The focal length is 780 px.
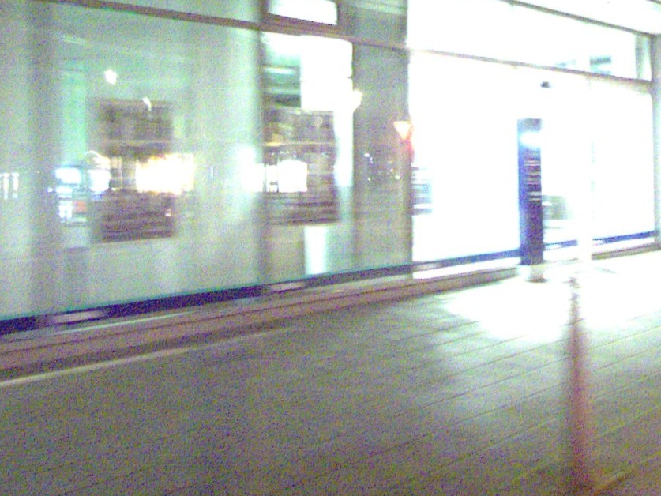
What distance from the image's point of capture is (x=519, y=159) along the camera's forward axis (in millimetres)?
9806

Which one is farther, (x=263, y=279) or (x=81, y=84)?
(x=263, y=279)

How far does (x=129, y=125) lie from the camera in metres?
6.66

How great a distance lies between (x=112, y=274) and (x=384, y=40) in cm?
372

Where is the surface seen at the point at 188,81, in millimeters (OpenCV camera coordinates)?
(-1349, -1512, 7235)

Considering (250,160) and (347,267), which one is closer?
(250,160)

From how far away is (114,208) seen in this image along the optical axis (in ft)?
21.7

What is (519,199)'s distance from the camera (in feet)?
32.4

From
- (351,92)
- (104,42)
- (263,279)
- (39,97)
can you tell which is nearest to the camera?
(39,97)

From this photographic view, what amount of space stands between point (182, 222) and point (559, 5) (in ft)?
21.6

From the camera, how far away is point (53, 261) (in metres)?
6.40

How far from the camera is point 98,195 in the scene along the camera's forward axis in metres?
6.47

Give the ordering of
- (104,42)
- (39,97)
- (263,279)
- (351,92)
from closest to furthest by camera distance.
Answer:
(39,97)
(104,42)
(263,279)
(351,92)

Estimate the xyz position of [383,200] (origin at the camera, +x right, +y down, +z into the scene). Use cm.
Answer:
(58, -53, 897)

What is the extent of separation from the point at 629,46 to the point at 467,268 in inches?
242

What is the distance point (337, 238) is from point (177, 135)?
9.85 ft

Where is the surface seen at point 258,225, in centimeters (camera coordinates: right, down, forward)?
(-72, -21, 766)

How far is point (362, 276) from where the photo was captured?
27.0ft

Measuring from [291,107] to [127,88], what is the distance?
188 cm

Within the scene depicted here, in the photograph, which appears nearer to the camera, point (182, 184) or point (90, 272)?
point (90, 272)

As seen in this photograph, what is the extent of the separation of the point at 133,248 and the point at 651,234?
964cm

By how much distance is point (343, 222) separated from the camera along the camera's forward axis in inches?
370

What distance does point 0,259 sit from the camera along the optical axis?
6.04 meters
